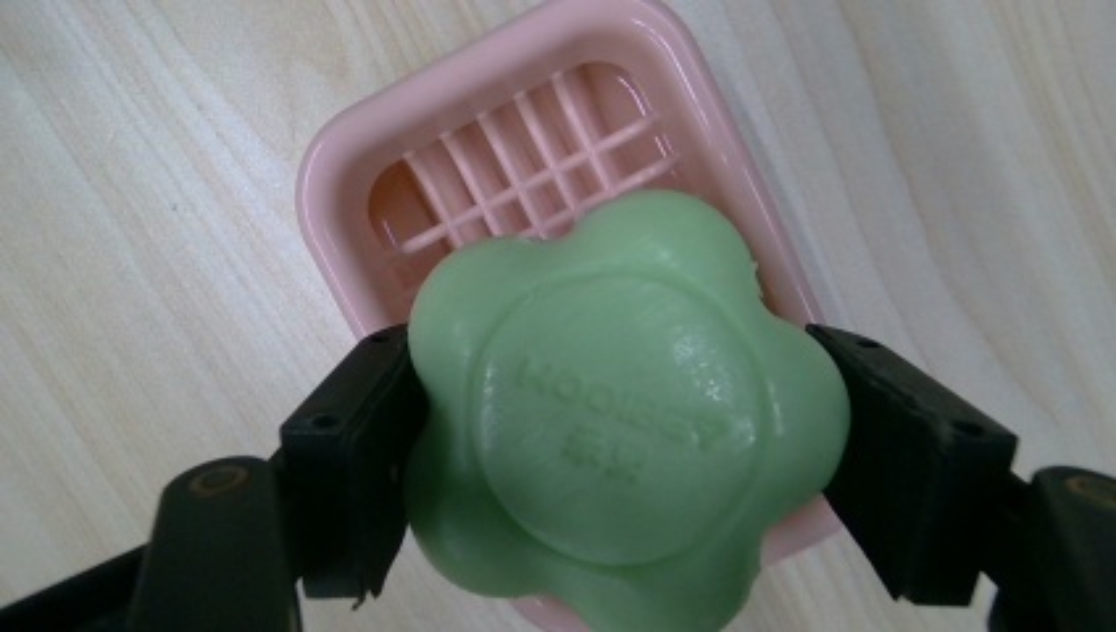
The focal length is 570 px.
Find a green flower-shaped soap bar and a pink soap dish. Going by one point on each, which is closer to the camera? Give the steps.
Green flower-shaped soap bar: pixel (638, 427), depth ≈ 7.1 cm
Pink soap dish: pixel (567, 114), depth ≈ 12.3 cm
Depths: 7.1 < 12.3
Answer: green flower-shaped soap bar
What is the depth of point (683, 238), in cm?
7.4
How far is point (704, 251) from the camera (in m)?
0.074
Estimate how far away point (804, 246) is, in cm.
14.2
